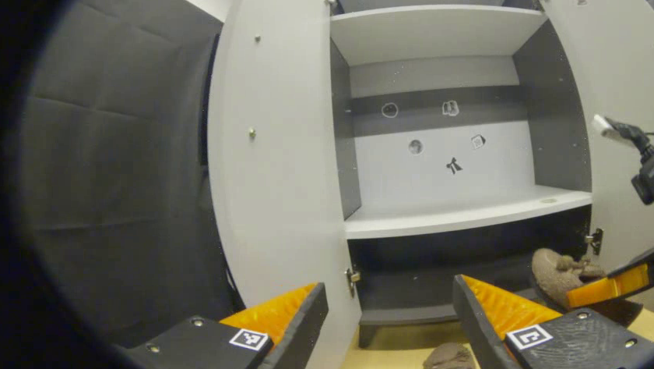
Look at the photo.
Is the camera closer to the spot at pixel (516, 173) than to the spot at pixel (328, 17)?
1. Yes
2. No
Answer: 2
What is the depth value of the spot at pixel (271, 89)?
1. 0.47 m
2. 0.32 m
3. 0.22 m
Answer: 3
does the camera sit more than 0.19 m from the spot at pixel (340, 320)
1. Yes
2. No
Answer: 1
